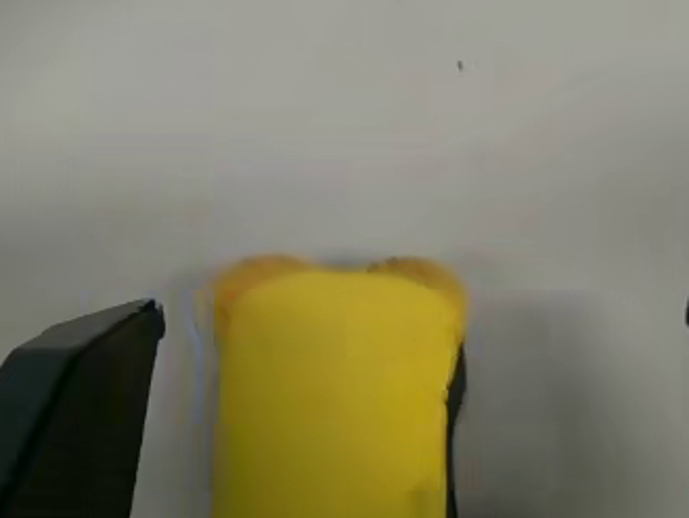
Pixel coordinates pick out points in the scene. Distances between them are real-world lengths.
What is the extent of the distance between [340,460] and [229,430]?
17 millimetres

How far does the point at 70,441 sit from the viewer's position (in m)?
0.073

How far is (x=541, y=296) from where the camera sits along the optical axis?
5.24 inches

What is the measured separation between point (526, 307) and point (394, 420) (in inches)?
1.32

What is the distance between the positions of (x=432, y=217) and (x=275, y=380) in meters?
0.044

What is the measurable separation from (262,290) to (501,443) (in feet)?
0.138

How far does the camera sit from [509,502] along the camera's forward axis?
0.391 ft

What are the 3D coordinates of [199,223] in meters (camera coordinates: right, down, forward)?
(-0.025, -0.006, 0.144)

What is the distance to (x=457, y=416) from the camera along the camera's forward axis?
12.5 cm

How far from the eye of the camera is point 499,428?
0.124m

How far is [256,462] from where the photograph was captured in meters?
0.110

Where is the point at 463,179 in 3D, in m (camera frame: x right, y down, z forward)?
(0.021, -0.014, 0.145)

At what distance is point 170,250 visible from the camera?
5.53 inches

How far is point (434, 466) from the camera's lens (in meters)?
0.111

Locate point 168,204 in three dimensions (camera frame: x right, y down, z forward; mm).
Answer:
(-31, -10, 145)

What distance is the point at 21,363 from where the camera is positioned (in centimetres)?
7.5
